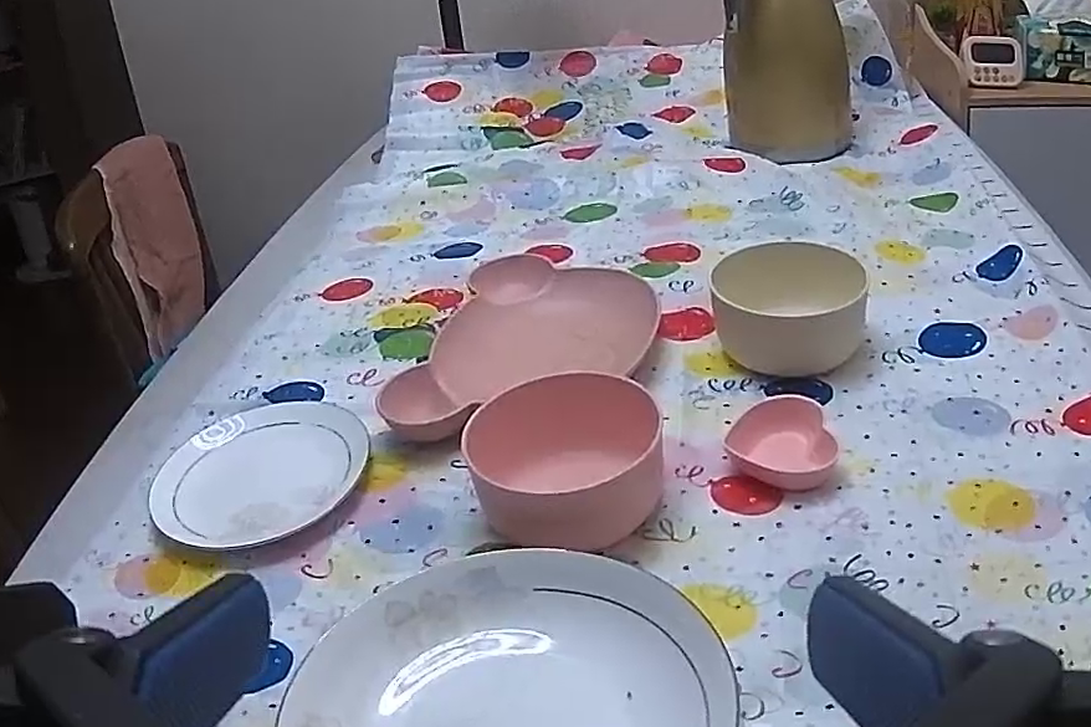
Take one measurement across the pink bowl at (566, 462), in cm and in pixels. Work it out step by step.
True size ≈ 11.0 cm
Edge pixels: (467, 462), (662, 462)
Apparent size = 662 - 467 = 195 px
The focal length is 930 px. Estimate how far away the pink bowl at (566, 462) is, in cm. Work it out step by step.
Depth = focal length * true size / apparent size = 930 * 11.0 / 195 = 52.5 cm
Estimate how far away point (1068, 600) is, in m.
0.402
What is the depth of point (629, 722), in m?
0.391
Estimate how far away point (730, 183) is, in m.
0.899
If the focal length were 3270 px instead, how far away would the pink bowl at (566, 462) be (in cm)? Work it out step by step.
Depth = focal length * true size / apparent size = 3270 * 11.0 / 195 = 184.5 cm
